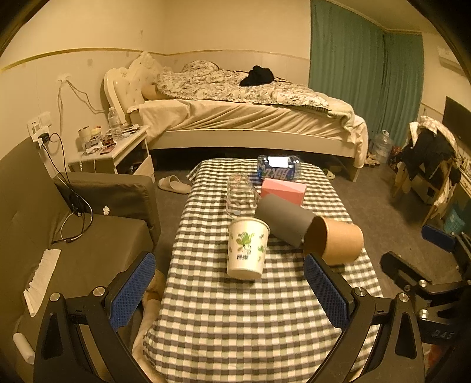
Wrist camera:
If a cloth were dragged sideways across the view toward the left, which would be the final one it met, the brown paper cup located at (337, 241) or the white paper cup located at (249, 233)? the white paper cup
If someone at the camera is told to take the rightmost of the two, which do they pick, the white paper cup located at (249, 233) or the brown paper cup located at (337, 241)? the brown paper cup
